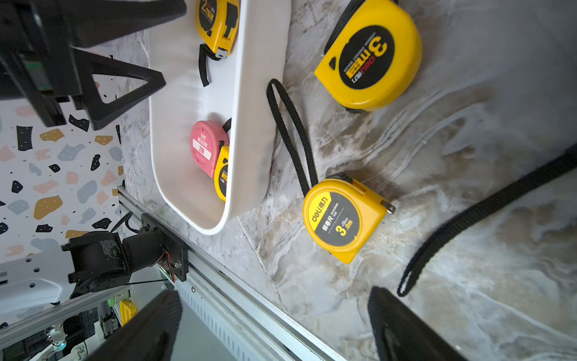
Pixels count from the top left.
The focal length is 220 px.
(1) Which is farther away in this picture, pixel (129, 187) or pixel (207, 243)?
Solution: Pixel (129, 187), by depth.
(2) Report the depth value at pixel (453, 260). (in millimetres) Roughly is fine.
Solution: It's about 149 millimetres away.
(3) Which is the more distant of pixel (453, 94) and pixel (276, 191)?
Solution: It's pixel (276, 191).
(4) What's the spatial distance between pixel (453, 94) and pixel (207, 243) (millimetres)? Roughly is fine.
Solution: roughly 337 millimetres
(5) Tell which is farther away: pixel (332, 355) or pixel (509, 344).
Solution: That would be pixel (332, 355).
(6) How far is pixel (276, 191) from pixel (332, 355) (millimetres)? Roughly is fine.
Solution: Just about 158 millimetres.
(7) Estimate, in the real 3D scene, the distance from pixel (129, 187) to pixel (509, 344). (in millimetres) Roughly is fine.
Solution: Roughly 699 millimetres in a straight line.
